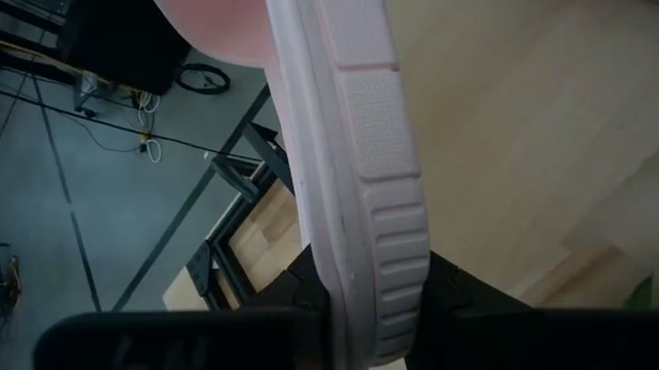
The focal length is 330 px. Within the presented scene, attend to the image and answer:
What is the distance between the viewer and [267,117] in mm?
1729

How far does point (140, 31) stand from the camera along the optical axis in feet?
6.493

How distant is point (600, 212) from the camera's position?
6.26 inches

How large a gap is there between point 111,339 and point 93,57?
7.965 feet

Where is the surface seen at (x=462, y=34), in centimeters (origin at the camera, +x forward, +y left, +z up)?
(20.5, -8.1, 9.6)

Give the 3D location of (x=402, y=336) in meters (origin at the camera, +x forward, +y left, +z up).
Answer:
(0.074, -0.016, -0.033)

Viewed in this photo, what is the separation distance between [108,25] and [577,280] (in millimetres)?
2377

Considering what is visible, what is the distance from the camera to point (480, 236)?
0.186 meters

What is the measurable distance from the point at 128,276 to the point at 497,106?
2673 mm

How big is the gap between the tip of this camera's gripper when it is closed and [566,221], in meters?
0.121

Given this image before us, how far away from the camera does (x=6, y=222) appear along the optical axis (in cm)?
370.3

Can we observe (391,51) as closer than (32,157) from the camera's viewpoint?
Yes

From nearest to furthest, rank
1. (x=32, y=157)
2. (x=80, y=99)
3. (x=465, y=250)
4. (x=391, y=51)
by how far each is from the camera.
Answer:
(x=391, y=51)
(x=465, y=250)
(x=80, y=99)
(x=32, y=157)

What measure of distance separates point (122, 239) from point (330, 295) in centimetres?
281.1

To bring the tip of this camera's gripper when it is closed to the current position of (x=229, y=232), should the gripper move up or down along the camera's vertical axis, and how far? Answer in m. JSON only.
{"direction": "down", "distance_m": 0.047}

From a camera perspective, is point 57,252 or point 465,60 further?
point 57,252

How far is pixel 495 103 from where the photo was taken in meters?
0.190

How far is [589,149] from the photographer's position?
6.44 inches

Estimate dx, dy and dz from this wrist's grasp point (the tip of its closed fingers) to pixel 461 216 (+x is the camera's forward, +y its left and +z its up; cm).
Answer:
(8.3, -6.5, 0.3)

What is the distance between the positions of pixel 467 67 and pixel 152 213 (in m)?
2.401

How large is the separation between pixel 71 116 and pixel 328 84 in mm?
4002

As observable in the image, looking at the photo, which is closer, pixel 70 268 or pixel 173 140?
pixel 173 140

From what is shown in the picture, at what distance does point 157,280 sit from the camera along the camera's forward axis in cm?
210.8

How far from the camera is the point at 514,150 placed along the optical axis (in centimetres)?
18.2

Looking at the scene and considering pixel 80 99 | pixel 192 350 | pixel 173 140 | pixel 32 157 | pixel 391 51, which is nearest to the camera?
pixel 192 350

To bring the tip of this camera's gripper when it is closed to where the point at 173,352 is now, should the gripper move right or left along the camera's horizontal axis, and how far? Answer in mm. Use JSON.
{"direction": "left", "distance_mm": 27}

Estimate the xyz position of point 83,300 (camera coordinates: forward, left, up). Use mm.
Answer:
(2588, 1949, -884)
